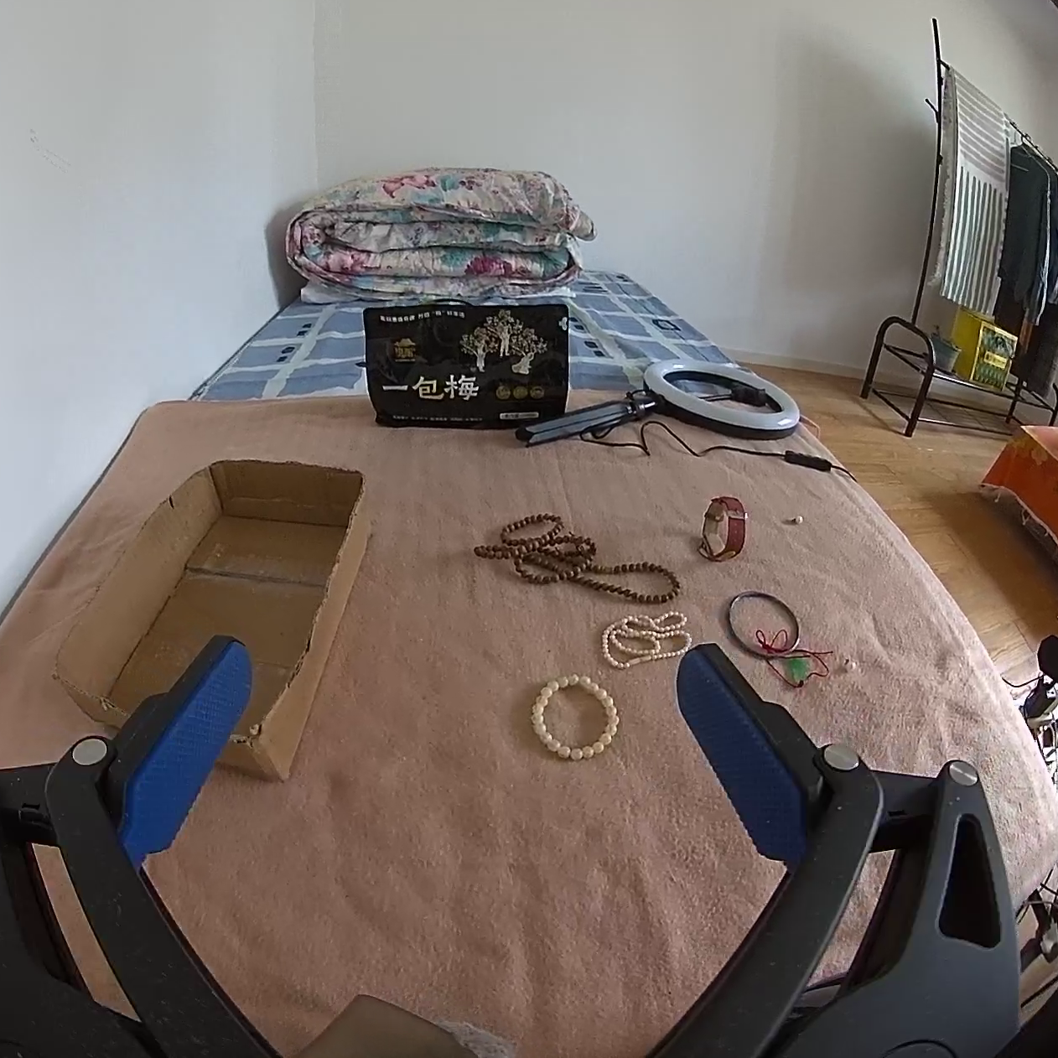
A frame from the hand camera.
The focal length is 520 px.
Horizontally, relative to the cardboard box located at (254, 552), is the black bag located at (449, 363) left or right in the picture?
right
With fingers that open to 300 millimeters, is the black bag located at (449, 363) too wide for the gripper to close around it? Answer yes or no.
no
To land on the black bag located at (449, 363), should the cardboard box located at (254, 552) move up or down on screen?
up
